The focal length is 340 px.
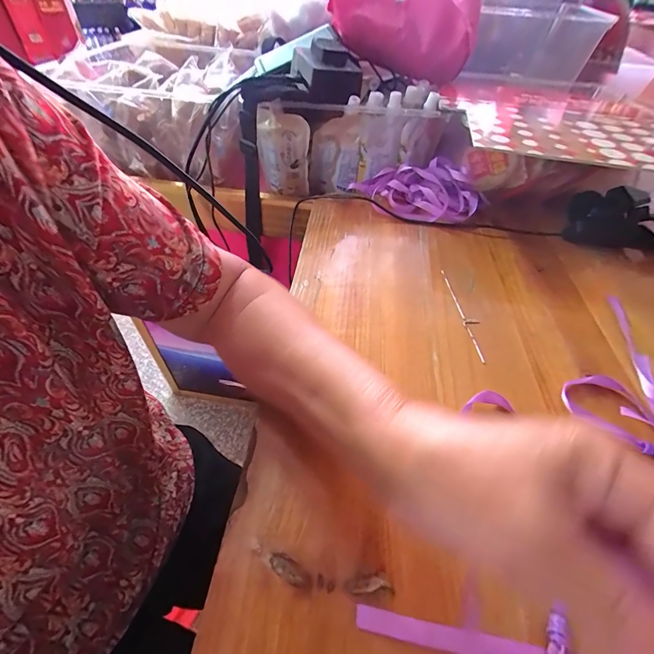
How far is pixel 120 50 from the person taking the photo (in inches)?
26.95

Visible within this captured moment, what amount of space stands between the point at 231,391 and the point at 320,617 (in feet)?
2.859

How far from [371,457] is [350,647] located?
108 mm

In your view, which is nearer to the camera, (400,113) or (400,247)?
(400,247)

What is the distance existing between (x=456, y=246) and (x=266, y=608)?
0.391 metres

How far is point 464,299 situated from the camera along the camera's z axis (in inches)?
14.77

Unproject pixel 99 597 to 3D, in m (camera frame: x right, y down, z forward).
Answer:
(-0.175, 0.207, 0.261)

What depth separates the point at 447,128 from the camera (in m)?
0.471

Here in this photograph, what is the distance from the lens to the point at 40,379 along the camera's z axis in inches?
7.38

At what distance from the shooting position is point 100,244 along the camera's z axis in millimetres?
185

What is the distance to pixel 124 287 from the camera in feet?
0.680

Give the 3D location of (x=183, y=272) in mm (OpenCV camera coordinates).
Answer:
(-96, -36, 226)

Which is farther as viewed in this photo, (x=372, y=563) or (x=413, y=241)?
(x=413, y=241)

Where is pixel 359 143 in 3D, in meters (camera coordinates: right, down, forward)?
(0.048, -0.271, 0.503)

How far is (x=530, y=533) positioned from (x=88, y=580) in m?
0.313

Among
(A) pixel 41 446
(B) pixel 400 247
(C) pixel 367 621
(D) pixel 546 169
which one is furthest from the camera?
(D) pixel 546 169

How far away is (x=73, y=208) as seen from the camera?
0.574 feet

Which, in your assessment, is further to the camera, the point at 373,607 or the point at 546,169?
the point at 546,169

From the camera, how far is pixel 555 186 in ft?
1.582

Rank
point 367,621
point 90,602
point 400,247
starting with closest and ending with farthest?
point 367,621, point 90,602, point 400,247

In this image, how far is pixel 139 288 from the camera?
21.2cm

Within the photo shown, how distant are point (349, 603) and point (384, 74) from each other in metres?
0.662
